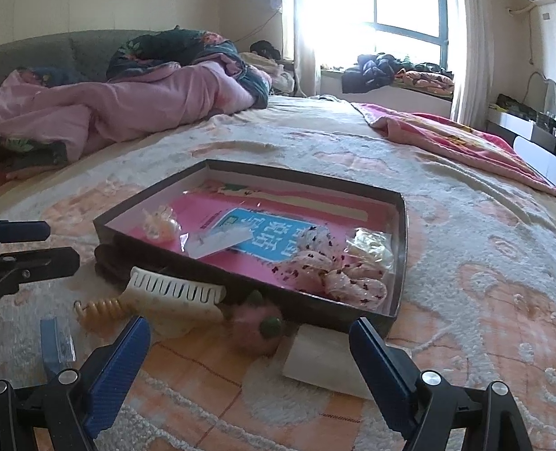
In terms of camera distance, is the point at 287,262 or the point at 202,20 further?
the point at 202,20

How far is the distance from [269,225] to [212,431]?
0.232m

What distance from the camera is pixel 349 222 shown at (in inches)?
13.26

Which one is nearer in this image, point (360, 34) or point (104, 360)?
point (104, 360)

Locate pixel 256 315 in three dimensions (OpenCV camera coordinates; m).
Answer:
(-0.013, 0.058, 0.171)

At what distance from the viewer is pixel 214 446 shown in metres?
0.111

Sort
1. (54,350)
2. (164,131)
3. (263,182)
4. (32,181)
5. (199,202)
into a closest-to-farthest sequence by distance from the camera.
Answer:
(54,350) < (199,202) < (263,182) < (32,181) < (164,131)

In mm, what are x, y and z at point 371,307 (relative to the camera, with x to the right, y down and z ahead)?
(63, 54, 172)

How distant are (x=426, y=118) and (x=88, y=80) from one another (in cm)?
191.8

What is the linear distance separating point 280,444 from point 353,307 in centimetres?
9.4

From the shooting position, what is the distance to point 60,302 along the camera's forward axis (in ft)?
0.619

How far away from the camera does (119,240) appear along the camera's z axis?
23.9 cm

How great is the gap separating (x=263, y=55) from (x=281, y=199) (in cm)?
259.4

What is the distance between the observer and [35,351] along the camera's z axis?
138 millimetres

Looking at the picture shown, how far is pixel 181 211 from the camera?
0.347 meters

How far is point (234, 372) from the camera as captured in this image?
158mm

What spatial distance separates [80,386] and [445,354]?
23.1cm

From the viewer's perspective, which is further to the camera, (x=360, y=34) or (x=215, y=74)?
(x=360, y=34)

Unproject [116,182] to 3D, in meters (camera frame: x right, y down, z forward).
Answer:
(-0.300, -0.087, 0.451)

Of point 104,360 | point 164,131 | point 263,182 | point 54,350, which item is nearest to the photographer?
point 104,360

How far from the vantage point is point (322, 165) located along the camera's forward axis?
0.520 m

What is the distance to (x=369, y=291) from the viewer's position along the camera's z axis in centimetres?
18.5

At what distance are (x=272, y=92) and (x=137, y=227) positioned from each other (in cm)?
204.9
